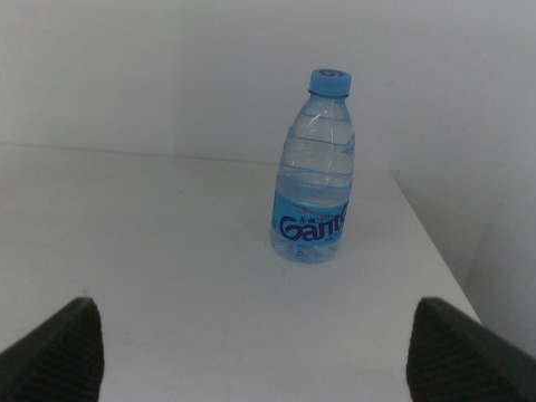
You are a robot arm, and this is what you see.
range to the bottle at pixel (x=313, y=184) from gripper tips - 30.2 cm
